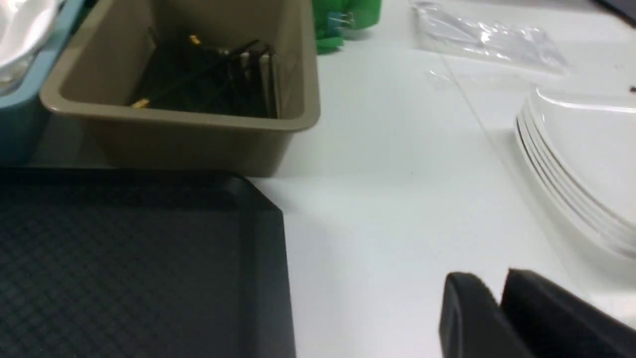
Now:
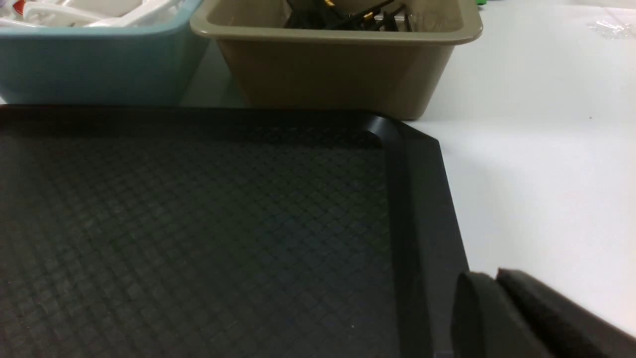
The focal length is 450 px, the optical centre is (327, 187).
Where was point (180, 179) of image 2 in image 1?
[33, 253]
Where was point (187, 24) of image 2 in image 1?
[37, 96]
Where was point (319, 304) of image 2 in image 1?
out of view
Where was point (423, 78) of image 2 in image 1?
[272, 149]
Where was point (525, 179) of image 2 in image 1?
[355, 238]
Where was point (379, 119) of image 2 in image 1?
[235, 182]
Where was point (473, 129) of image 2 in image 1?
[318, 186]
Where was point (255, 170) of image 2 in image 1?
[113, 239]
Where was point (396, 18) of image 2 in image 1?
[261, 58]
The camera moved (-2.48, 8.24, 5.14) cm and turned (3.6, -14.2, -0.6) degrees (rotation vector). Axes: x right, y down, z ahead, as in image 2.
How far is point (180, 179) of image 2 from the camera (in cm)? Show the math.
Same point in image 1: (33, 253)
Lens distortion: small
Without the rotation = (33, 253) rotated by (-3.6, 14.2, 0.6) degrees = (170, 271)
Shift in y = 271 - 179 = 92 px
Pixels from centre = 271 - 187 = 84 px
Depth = (focal length * move down - pixels from centre * move ahead) / shift = (450 * 8.24 - 84 * 5.14) / 92 = (3708 - 431.76) / 92 = 3276.24 / 92 = 35.6 cm
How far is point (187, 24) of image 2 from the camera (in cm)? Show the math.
Same point in image 1: (37, 96)
Lens distortion: small
Without the rotation = (37, 96) rotated by (-3.6, 14.2, 0.6) degrees = (178, 132)
Shift in y = 132 - 24 = 108 px
Pixels from centre = 132 - 187 = -55 px
Depth = (focal length * move down - pixels from centre * move ahead) / shift = (450 * 8.24 - (-55) * 5.14) / 108 = (3708 - (-282.7)) / 108 = 3990.7 / 108 = 37.0 cm
